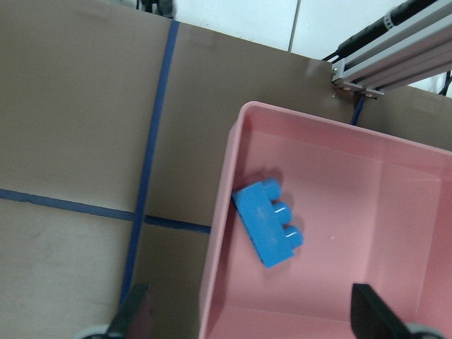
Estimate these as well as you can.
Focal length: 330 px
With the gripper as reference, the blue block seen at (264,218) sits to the right.
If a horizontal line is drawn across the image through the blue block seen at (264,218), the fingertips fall below it.
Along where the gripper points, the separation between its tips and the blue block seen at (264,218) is 22.1 centimeters.
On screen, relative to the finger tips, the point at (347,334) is lower.
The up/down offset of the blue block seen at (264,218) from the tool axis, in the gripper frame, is 2.2 centimeters down.
